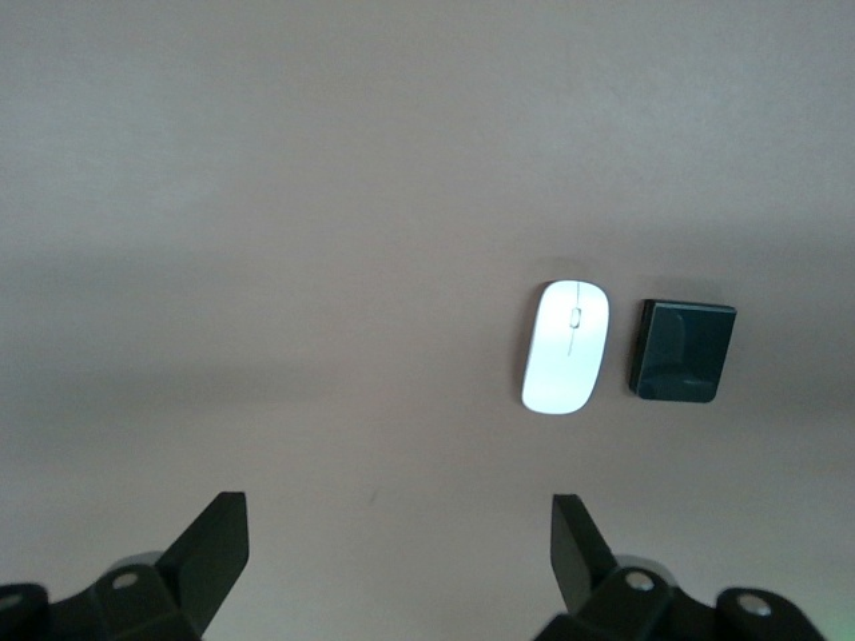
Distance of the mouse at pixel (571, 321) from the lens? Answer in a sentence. I'd say 39.9 cm.
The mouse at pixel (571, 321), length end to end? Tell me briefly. Roughly 11.0 cm at its longest.
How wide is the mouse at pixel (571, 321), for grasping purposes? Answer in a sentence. My estimate is 5.7 cm.
